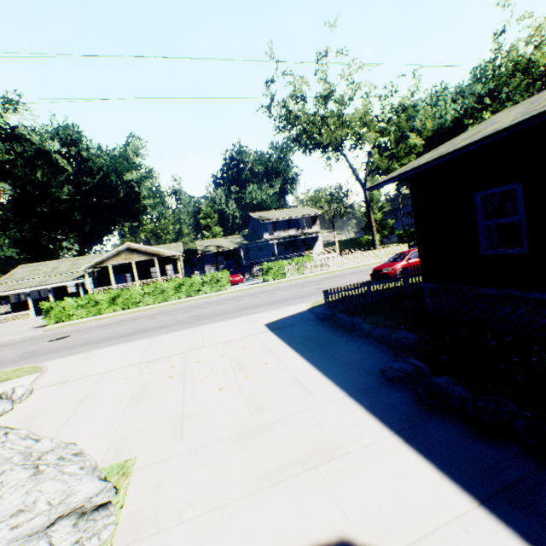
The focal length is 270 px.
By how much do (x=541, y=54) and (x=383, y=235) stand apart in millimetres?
37857

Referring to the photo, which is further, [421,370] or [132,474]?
[421,370]

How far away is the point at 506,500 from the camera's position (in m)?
2.84

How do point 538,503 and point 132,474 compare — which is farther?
point 132,474

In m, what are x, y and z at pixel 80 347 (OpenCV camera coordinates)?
(-8.95, 3.47, 12.70)

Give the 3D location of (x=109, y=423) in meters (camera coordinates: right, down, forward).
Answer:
(-3.38, 3.11, 5.64)

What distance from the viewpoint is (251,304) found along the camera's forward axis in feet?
53.4

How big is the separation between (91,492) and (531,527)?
4.58m

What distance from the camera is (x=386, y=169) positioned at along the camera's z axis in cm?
3200

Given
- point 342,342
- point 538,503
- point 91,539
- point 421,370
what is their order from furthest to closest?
point 342,342 > point 421,370 > point 91,539 > point 538,503

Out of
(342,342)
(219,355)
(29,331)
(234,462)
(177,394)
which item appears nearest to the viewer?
(234,462)

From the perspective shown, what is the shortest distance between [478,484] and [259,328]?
8334mm

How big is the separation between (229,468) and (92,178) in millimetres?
66878

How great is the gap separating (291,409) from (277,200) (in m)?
58.4

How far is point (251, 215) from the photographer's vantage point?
156 ft

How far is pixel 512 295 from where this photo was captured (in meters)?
6.67

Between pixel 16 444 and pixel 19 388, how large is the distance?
18.3 feet

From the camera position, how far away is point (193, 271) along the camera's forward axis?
6166 cm

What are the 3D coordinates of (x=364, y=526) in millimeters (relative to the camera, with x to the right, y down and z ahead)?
(944, 2613, 2811)

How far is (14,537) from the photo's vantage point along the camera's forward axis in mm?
2553

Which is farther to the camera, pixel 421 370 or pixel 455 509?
pixel 421 370

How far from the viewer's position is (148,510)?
343 cm

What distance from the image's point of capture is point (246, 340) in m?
9.61
